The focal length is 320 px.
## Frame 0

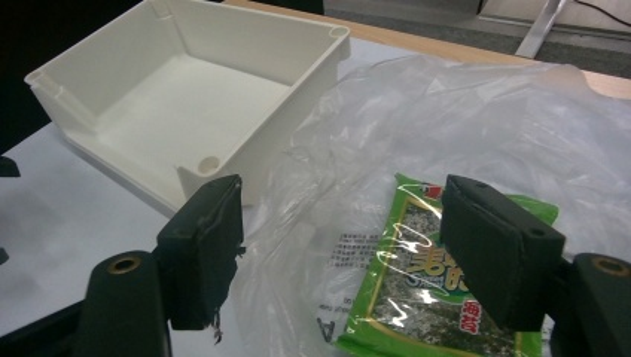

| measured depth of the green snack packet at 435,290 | 205 mm |
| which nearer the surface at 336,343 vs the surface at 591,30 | the surface at 336,343 |
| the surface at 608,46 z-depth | 1285 mm |
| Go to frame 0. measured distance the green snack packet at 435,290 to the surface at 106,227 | 297 mm |
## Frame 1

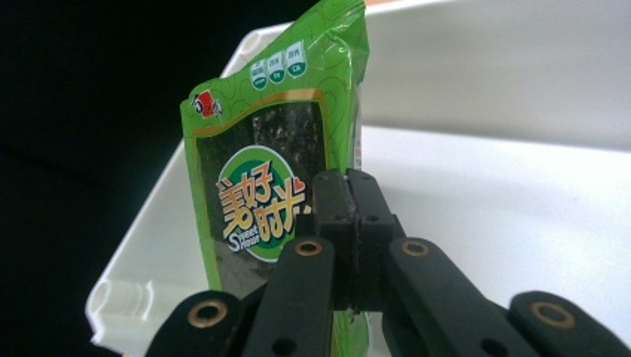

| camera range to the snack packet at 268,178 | 140 mm |
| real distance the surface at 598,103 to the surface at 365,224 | 119 mm |
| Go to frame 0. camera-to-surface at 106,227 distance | 308 mm |
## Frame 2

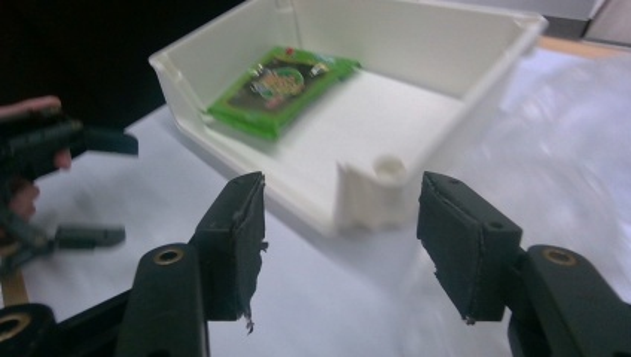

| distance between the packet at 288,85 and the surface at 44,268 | 278 mm |
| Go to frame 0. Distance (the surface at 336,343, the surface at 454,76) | 203 mm |
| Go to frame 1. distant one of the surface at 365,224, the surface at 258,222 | the surface at 258,222 |
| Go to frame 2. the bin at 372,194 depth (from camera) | 180 mm |
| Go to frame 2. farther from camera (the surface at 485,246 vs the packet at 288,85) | the packet at 288,85 |
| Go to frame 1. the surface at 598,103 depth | 128 mm |
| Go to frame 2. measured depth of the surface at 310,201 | 264 mm |
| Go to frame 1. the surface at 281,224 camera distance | 136 mm |
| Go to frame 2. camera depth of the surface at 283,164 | 302 mm |
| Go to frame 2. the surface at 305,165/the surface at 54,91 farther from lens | the surface at 54,91 |
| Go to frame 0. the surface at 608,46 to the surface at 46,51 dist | 1991 mm |
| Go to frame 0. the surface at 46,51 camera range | 935 mm |
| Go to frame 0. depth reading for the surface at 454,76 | 238 mm |
